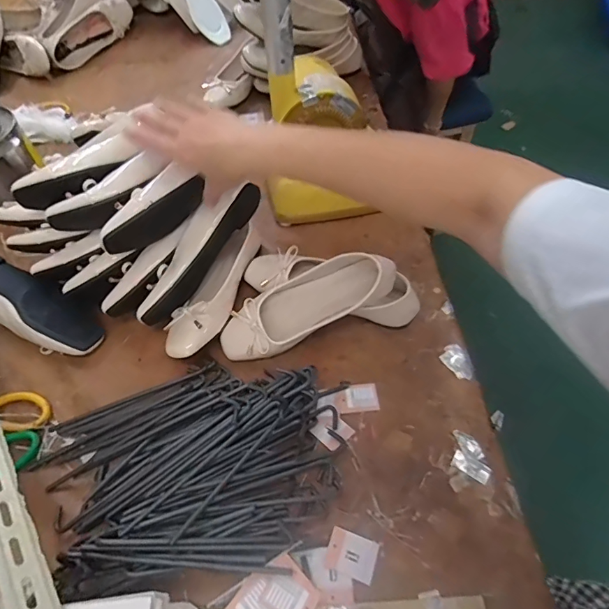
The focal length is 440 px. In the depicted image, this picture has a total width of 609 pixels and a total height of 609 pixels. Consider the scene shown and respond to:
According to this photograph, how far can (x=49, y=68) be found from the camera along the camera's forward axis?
99.8 centimetres

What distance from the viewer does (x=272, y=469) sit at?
1.602ft

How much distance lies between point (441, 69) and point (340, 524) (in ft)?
2.857

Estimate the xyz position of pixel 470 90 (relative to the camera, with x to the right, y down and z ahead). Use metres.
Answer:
(0.426, -0.550, 1.122)

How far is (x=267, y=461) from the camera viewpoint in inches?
19.45

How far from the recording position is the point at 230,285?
0.608 m

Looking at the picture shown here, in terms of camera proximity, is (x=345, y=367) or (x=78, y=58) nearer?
(x=345, y=367)

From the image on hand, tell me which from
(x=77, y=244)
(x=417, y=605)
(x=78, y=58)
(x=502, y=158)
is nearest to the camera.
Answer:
(x=502, y=158)

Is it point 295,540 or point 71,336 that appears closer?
point 295,540

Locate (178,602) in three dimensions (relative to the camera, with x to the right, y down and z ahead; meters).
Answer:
(-0.120, 0.283, 0.415)

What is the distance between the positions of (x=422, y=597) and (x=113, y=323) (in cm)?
50.5

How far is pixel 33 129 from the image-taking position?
86.0cm

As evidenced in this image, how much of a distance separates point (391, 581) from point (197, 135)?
0.494 metres

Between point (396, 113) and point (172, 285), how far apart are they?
84.9cm

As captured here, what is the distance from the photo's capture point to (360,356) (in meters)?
0.588

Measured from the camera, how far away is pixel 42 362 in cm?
59.9

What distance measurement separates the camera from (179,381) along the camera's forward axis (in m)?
0.569

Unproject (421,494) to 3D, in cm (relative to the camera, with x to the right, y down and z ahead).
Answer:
(12.6, 20.6, 47.2)

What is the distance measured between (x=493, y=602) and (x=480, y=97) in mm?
1138

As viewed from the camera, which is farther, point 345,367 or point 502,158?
point 345,367

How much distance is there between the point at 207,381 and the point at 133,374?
0.350 feet

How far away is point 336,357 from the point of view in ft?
1.932

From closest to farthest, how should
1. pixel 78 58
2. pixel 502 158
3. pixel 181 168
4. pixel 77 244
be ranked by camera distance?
1. pixel 502 158
2. pixel 181 168
3. pixel 77 244
4. pixel 78 58
